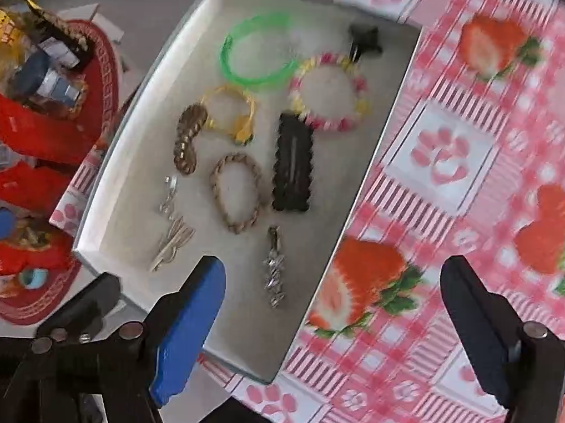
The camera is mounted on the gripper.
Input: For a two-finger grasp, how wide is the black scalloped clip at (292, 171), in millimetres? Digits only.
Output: 28
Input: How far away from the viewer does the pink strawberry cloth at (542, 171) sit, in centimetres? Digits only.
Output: 24.6
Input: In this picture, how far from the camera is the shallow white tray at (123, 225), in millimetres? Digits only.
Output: 271
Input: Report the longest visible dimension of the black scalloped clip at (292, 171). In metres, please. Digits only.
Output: 0.076
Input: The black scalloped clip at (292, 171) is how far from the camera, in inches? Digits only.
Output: 10.1
